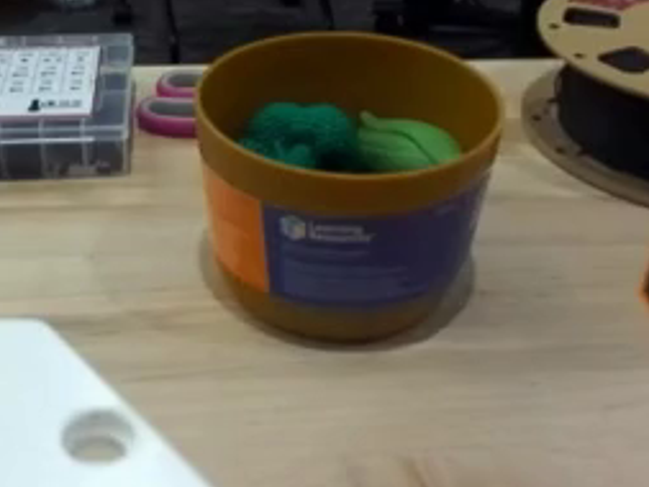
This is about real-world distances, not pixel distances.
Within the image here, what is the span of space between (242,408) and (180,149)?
0.223 m

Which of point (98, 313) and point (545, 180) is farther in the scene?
point (545, 180)

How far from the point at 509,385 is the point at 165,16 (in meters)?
2.846

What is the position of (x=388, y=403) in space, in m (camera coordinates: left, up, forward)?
(-0.026, -0.068, 0.409)

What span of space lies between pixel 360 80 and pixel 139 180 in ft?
0.464

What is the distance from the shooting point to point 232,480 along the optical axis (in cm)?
36.8

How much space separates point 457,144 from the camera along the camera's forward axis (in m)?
0.476

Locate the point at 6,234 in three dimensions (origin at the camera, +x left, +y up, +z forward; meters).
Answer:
(0.173, 0.005, 0.492)

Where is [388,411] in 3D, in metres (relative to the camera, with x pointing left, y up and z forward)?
(-0.026, -0.071, 0.406)

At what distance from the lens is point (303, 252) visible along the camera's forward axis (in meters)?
0.403

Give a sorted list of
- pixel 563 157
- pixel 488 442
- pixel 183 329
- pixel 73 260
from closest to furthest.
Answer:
pixel 488 442, pixel 183 329, pixel 73 260, pixel 563 157

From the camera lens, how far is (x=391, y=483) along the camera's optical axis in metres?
0.374

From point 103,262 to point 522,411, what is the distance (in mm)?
215

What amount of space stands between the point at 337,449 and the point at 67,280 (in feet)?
0.546

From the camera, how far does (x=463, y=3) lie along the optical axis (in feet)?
10.088

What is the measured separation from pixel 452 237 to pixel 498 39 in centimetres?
268.0

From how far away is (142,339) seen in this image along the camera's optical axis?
429 mm

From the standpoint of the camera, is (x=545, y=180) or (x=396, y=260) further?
(x=545, y=180)

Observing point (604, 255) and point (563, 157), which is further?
point (563, 157)

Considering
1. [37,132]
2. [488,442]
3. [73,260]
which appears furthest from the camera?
[37,132]

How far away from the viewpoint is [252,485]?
36.7cm

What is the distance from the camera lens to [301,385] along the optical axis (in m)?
0.413

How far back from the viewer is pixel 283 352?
0.430 metres
